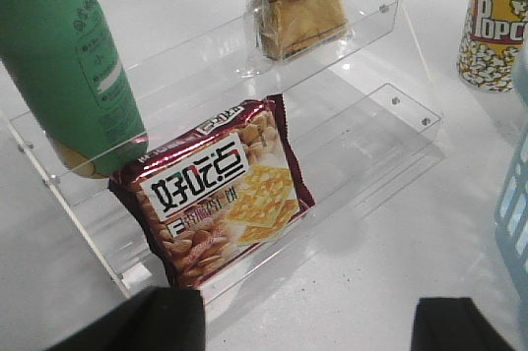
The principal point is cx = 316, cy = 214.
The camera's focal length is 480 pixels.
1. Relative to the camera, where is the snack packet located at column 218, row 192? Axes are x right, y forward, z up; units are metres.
[-0.075, 0.369, 0.017]
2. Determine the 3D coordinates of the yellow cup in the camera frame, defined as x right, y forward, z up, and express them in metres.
[0.189, 0.506, 0.197]
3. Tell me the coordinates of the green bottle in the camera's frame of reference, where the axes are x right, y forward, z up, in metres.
[-0.147, 0.276, 0.094]
